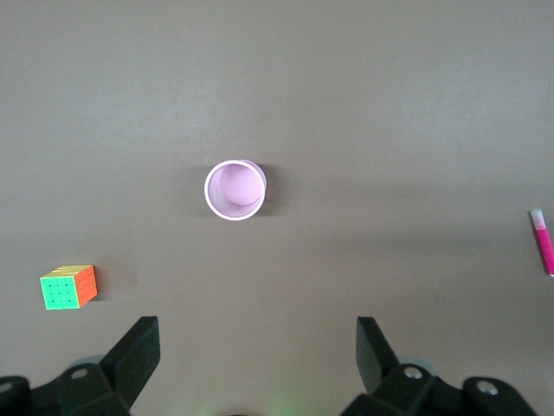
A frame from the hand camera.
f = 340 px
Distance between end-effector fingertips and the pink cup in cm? About 43.8 centimetres.
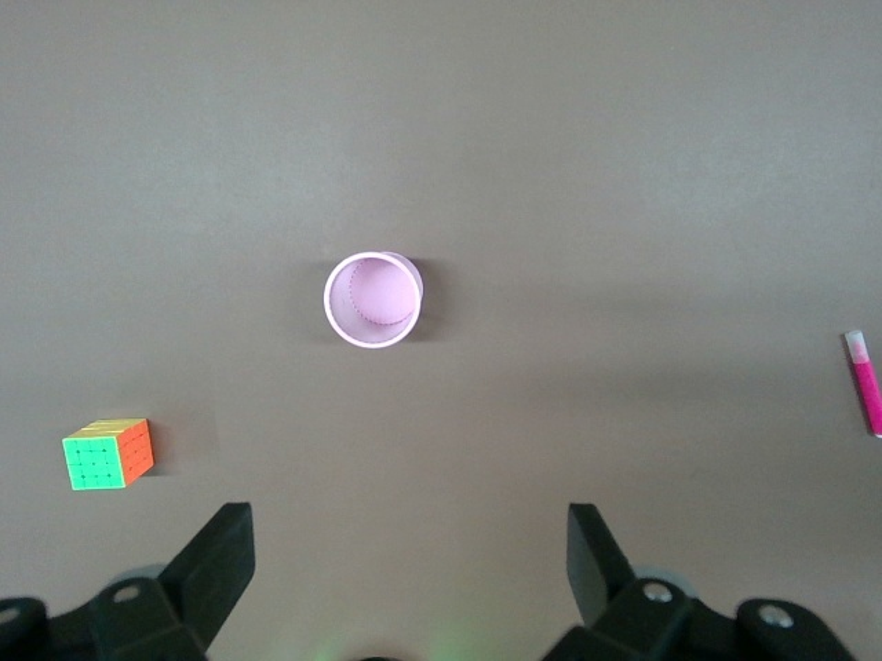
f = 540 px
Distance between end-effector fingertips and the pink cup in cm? About 43.7 centimetres.
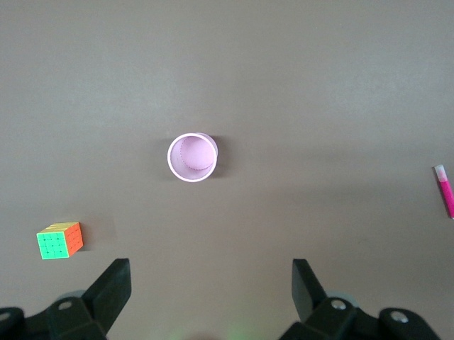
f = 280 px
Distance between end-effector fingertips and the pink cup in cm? About 44.1 centimetres.
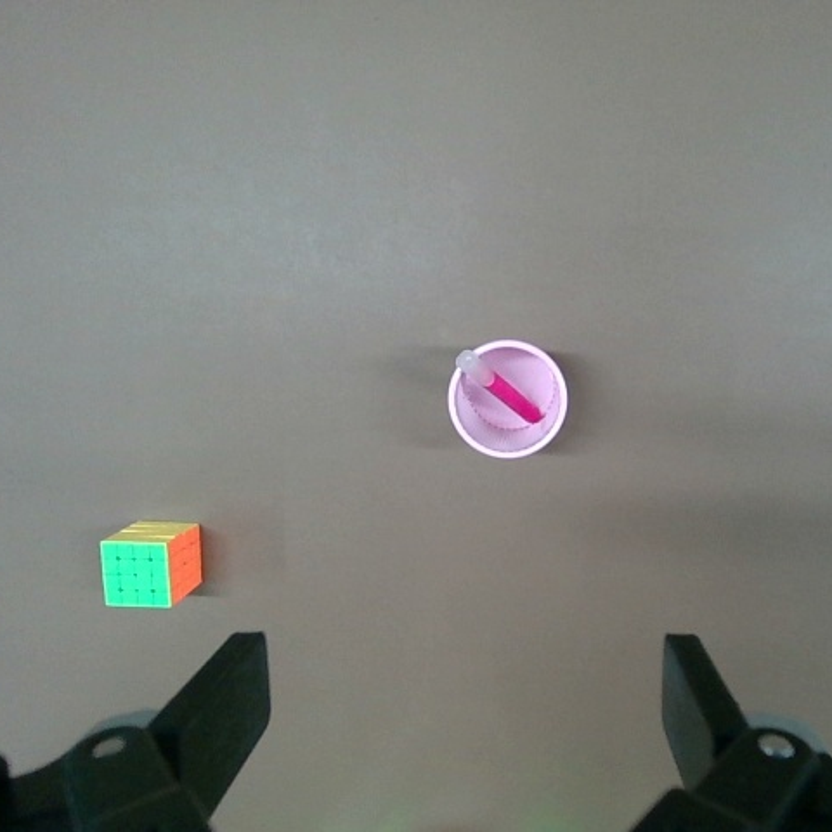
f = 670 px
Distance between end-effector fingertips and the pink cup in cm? About 42.9 centimetres.
